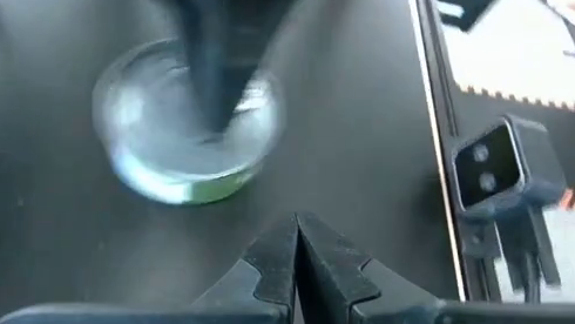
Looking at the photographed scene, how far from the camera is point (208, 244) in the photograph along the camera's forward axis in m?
0.19

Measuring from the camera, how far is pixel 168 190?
0.18 m

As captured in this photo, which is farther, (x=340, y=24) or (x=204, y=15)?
(x=340, y=24)

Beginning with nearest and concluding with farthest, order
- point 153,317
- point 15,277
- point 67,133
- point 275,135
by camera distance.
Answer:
point 153,317 → point 15,277 → point 67,133 → point 275,135

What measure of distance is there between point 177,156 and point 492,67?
183.9cm

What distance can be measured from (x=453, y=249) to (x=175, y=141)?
16.8cm

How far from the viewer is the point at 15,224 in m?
0.17

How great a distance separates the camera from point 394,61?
0.29m

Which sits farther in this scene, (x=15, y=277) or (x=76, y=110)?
(x=76, y=110)

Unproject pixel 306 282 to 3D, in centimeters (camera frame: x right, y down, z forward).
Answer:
(0.4, 2.7, 8.4)

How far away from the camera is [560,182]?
0.20 meters

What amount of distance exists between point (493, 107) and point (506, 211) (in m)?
1.55

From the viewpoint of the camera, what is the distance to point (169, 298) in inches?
6.83

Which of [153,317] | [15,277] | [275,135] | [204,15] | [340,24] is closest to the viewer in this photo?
[153,317]

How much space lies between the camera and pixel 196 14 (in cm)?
13.6

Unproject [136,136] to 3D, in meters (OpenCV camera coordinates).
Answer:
(-0.067, -0.011, 0.165)

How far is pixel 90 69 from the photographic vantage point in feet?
0.72

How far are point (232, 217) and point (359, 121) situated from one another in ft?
0.36

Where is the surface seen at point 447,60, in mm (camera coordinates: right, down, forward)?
(124, -79, 303)

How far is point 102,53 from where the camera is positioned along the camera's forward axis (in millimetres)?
228

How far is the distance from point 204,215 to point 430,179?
0.14 meters

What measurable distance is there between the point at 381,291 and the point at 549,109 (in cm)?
191.9

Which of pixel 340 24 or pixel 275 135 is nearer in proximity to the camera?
pixel 275 135
